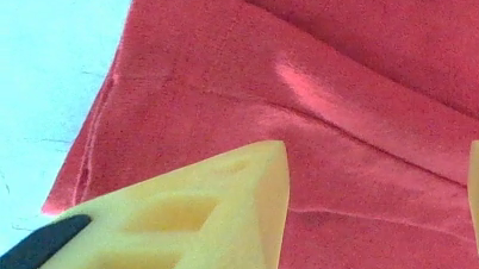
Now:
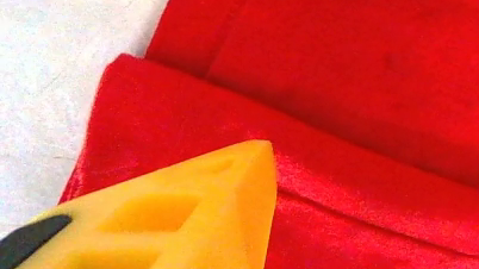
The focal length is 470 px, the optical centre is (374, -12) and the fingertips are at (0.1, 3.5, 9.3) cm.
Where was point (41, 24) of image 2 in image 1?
out of view
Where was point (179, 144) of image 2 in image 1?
[211, 58]
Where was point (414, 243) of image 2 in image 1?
[430, 176]
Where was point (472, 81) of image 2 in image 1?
out of view
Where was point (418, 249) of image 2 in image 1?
[434, 182]
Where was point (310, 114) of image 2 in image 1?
[341, 41]
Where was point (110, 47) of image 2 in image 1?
out of view
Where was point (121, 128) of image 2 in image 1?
[154, 38]
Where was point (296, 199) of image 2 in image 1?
[321, 122]
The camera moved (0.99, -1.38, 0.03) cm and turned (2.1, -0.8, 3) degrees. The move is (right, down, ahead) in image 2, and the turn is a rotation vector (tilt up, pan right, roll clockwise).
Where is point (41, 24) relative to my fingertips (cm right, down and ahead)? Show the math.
Same point in image 1: out of view, so can't triangulate
Estimated depth ≈ 10.7 cm
Right of the camera = (x - centre x) * depth / focal length = (41 - 374) * 10.7 / 470 = -7.6 cm
Down from the camera = (y - centre y) * depth / focal length = (24 - (-12)) * 10.7 / 470 = 0.8 cm
From the fingertips = (right, down, depth) - fingertips = (-7.6, 0.8, 10.7) - (0.1, 3.5, 9.3) = (-7.7, -2.7, 1.4) cm
Would closing now pinch that exact spot? no
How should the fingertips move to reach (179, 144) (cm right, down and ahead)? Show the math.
Same point in image 1: (211, 58)
Lens distortion: small
With the camera's turn undone = (211, 58) rotated by (-2.1, 0.8, -3) degrees = (222, 84)
Parallax in y = 84 - 144 = -60 px
Pixels from centre = 84 - (-12) = 96 px
Depth = (focal length * move down - pixels from centre * move ahead) / parallax = (470 * (-1.38) - 96 * 0.03) / (-60) = (-648.6 - 2.88) / (-60) = -651.48 / (-60) = 10.9 cm
Right of the camera = (x - centre x) * depth / focal length = (179 - 374) * 10.9 / 470 = -4.5 cm
Down from the camera = (y - centre y) * depth / focal length = (144 - (-12)) * 10.9 / 470 = 3.6 cm
From the fingertips = (right, down, depth) - fingertips = (-4.5, 3.6, 10.9) - (0.1, 3.5, 9.3) = (-4.6, 0.1, 1.6) cm
Would closing now pinch that exact spot? maybe
